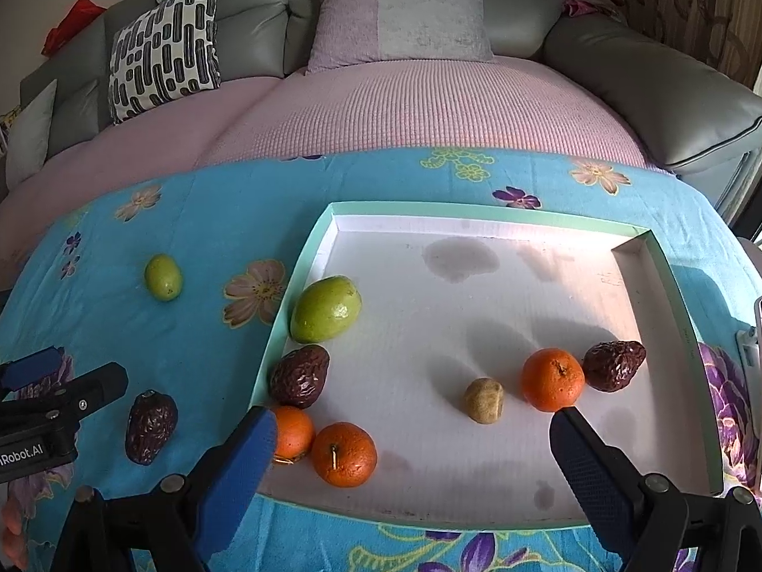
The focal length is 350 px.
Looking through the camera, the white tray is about 26.2cm away.
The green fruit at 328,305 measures 5.1cm across.
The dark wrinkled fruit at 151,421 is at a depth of 17.7cm.
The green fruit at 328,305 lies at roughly 21.9cm from the camera.
